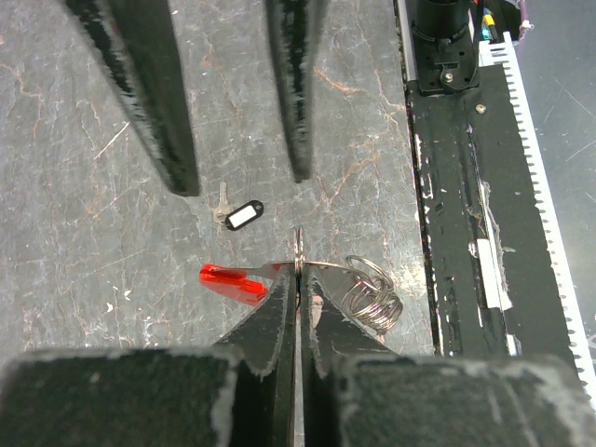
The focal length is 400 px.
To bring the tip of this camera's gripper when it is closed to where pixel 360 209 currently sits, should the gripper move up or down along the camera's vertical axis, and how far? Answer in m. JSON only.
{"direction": "up", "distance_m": 0.035}

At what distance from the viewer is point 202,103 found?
54.2cm

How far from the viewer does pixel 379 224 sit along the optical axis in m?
0.433

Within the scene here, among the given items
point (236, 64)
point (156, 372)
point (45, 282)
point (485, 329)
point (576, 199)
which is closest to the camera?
point (156, 372)

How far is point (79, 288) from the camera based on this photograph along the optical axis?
47.4 cm

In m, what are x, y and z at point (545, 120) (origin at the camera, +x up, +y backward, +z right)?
(0.114, -0.438, 0.274)

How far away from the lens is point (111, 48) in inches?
2.91

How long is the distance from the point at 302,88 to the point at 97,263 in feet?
1.550

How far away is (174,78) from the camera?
3.74 inches

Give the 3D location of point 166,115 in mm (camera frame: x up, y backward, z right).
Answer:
(23, -84, -28)

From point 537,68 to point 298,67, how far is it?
50.0cm

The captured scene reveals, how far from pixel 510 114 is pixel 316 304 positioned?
43.9cm

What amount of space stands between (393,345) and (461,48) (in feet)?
1.181

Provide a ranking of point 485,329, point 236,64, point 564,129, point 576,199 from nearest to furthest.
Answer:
point 485,329 → point 576,199 → point 564,129 → point 236,64

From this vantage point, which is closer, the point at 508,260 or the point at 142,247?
the point at 508,260

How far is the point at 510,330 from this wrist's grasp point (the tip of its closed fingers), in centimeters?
30.5

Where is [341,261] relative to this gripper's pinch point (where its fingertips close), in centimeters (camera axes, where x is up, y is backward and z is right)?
(-2.1, -27.6, 4.5)

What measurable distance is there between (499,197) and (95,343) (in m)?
0.463

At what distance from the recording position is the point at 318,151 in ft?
1.576

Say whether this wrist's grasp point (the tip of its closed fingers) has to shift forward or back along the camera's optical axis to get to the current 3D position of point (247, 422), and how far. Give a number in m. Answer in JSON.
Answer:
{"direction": "back", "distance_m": 0.106}

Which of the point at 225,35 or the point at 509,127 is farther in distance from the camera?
the point at 225,35

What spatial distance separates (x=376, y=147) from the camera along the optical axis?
1.533ft

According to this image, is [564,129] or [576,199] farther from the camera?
[564,129]

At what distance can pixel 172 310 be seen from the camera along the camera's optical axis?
44.1 cm

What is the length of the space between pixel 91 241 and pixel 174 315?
15.2 cm

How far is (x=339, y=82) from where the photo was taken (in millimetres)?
512

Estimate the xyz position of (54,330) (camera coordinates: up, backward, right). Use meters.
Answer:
(-0.122, -0.460, -0.278)
